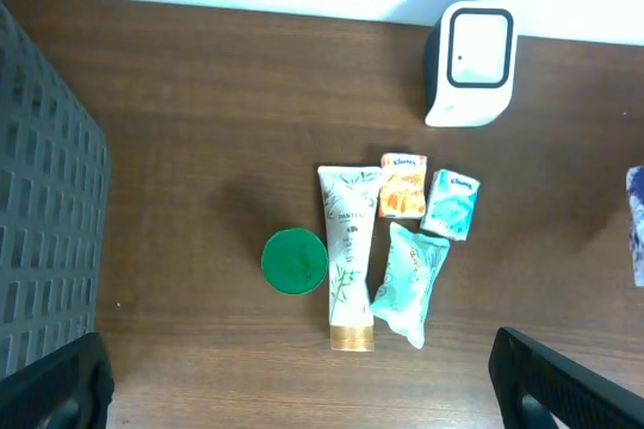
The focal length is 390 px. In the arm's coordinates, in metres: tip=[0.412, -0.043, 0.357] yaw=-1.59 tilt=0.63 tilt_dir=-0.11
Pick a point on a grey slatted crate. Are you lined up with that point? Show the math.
Grey slatted crate: at (2, 215)
Where the gripper would land if lowered straight down: (282, 297)
Gap right in the image ≈ -0.188 m
Gap up in the image ≈ 0.059 m
Image right, in the arm's axes = (cos(yaw), sin(yaw)) = (cos(-1.59), sin(-1.59)) = (-0.019, -1.000)
Image up, in the arm's axes = (-sin(yaw), cos(yaw)) = (1.000, -0.019)
Move = gap right * image right + gap up * image up = -0.188 * (-0.019, -1.000) + 0.059 * (1.000, -0.019) = (0.063, 0.187) m
Goal = tip + move = (0.412, -0.043) + (0.063, 0.187) = (0.475, 0.144) m
Length of the move = sqrt(0.063^2 + 0.187^2) = 0.197 m
Lined up (within 0.02 m)? 0.197 >= 0.02, so no
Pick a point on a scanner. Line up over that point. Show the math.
Scanner: at (469, 62)
Where the gripper would land if lowered straight down: (282, 297)
Gap right in the image ≈ 0.206 m
Gap up in the image ≈ 0.264 m
Image right, in the arm's axes = (cos(yaw), sin(yaw)) = (cos(-1.59), sin(-1.59)) = (-0.019, -1.000)
Image up, in the arm's axes = (-sin(yaw), cos(yaw)) = (1.000, -0.019)
Move = gap right * image right + gap up * image up = 0.206 * (-0.019, -1.000) + 0.264 * (1.000, -0.019) = (0.260, -0.211) m
Goal = tip + move = (0.412, -0.043) + (0.260, -0.211) = (0.672, -0.254) m
Length of the move = sqrt(0.260^2 + (-0.211)^2) = 0.335 m
Lined up before the move (within 0.02 m)? 0.335 >= 0.02, so no
